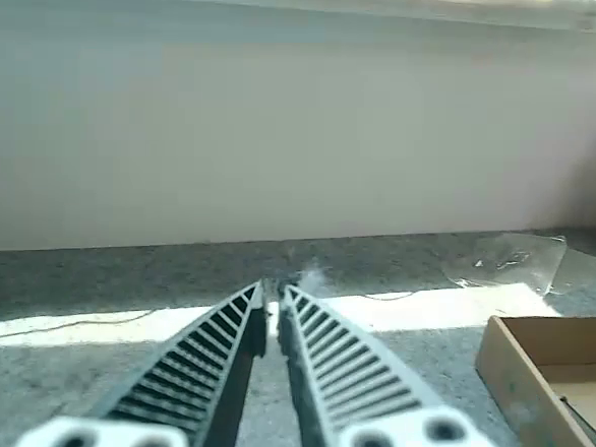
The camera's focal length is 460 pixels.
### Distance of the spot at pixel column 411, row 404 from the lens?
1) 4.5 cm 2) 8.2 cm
2) 8.2 cm

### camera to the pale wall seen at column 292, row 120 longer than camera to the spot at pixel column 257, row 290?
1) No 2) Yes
2) Yes

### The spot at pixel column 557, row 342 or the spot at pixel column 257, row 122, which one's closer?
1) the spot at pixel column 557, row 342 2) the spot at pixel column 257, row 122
1) the spot at pixel column 557, row 342

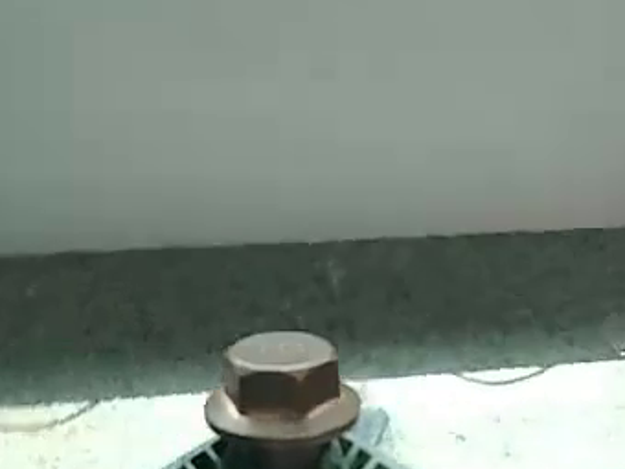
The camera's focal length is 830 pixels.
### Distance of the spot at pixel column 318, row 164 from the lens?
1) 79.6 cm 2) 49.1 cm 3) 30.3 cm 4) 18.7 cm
2) 49.1 cm

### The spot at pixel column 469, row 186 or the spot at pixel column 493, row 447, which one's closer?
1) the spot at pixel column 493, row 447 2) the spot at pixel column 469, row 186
1) the spot at pixel column 493, row 447

